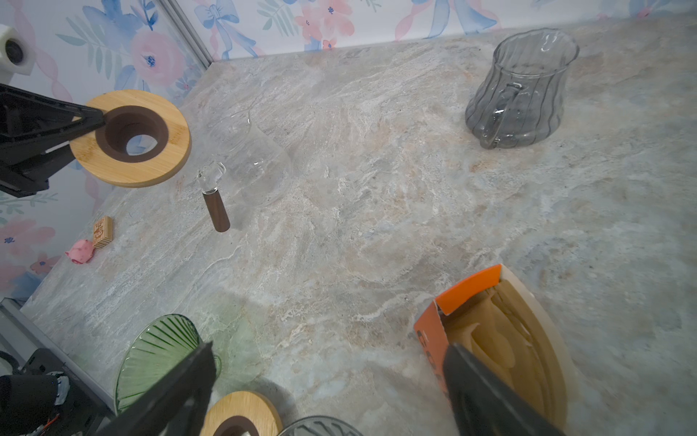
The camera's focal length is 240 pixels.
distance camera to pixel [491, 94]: 30 cm
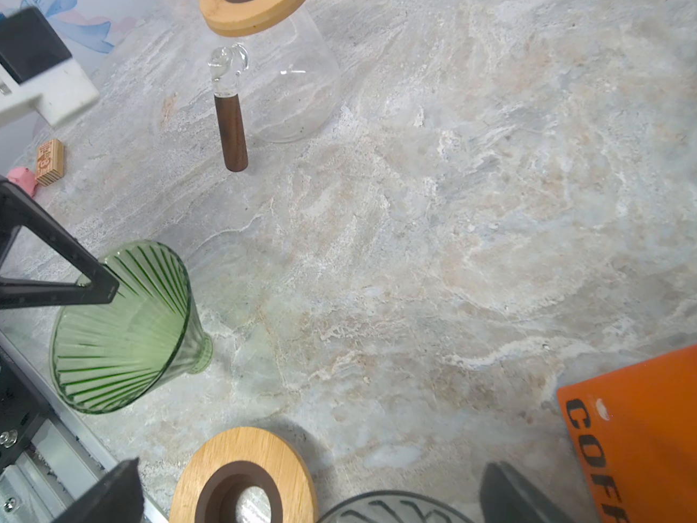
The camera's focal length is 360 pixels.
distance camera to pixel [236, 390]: 28 cm
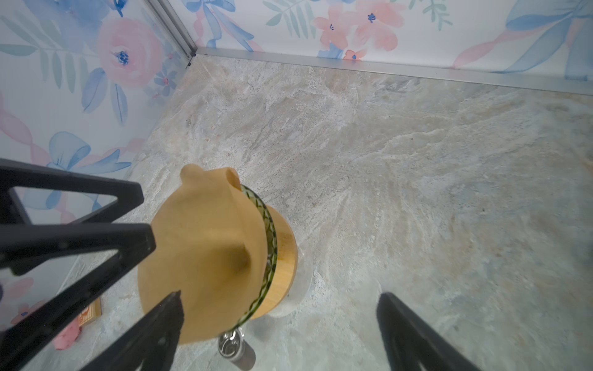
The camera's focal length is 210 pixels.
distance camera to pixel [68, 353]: 34 cm
